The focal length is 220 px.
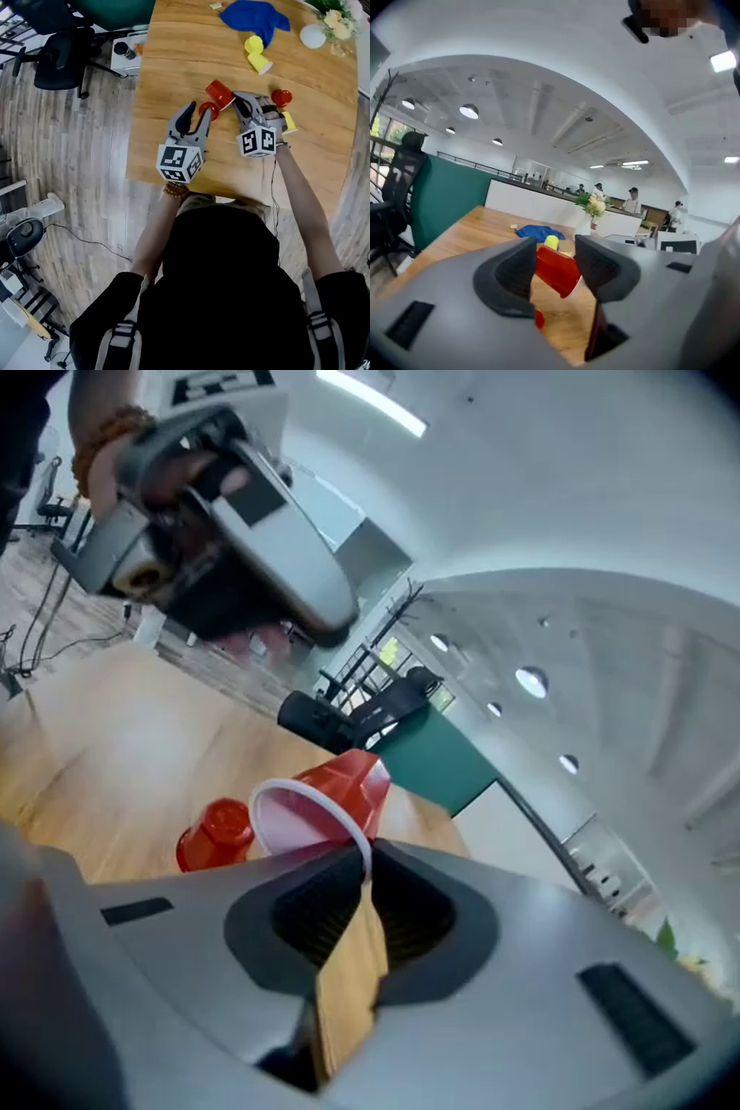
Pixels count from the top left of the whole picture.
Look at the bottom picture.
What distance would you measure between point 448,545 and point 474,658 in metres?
3.070

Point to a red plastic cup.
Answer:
[334,791]

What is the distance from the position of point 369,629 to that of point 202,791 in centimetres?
298.7

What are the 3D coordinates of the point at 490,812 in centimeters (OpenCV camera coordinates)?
(38.7, 23.5, 63.2)

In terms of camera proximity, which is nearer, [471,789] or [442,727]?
[471,789]

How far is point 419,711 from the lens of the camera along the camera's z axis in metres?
1.208

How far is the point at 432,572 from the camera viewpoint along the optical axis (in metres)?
2.271

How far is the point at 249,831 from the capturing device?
166 millimetres

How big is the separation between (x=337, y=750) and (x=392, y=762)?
0.336 m

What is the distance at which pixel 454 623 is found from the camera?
460.1 cm

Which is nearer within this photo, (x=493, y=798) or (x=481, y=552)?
(x=493, y=798)

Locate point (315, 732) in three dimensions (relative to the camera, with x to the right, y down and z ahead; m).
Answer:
(-0.305, -0.045, 1.201)

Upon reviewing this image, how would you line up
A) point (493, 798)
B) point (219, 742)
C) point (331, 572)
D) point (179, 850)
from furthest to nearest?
point (493, 798) > point (219, 742) > point (179, 850) > point (331, 572)

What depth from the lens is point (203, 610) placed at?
4.03 inches

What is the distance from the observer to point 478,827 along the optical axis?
641 mm

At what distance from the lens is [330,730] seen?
43.98 inches

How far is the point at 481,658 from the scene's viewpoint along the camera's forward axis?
4.838 m

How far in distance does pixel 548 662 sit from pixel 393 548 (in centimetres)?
325.5
